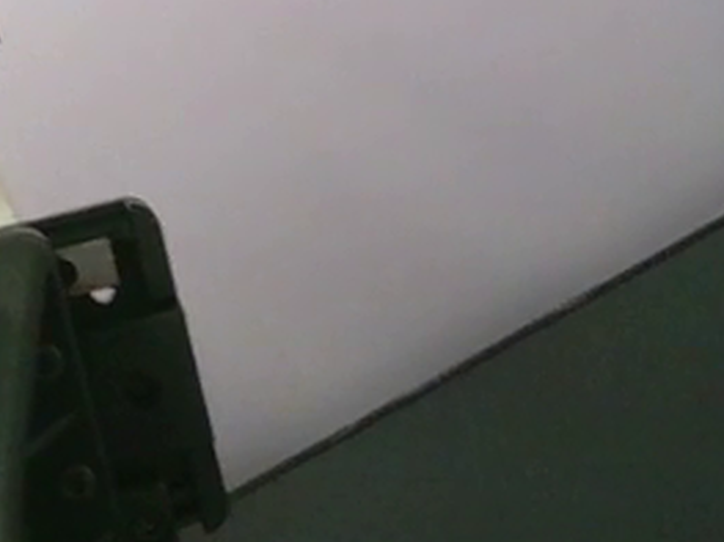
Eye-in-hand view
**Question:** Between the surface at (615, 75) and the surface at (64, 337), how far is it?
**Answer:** 799 millimeters.

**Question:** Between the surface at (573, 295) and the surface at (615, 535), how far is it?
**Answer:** 319 millimeters.

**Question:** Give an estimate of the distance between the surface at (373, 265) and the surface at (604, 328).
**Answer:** 166 millimeters.

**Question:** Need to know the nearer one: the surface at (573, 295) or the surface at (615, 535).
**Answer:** The surface at (615, 535).

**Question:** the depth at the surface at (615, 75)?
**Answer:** 939 millimeters.

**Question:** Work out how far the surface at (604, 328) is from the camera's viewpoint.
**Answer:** 860 millimeters.

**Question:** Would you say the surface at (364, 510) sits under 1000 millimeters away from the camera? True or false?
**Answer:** True.

